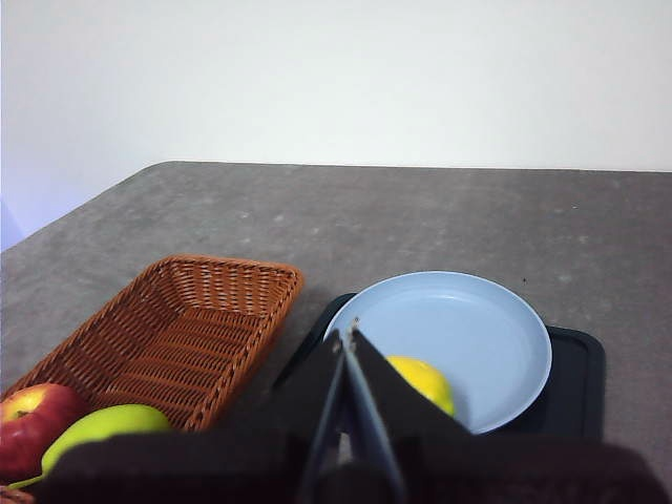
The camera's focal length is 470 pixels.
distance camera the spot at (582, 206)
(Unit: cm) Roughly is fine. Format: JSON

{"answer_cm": 61}

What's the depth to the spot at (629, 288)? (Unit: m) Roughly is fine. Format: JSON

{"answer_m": 0.48}

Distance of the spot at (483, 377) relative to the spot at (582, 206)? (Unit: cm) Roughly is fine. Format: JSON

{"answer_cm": 33}

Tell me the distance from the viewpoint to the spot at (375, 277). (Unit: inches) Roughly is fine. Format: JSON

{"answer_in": 22}

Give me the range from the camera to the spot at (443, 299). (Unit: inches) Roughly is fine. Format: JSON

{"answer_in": 19}

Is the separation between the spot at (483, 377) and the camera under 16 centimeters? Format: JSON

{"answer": false}

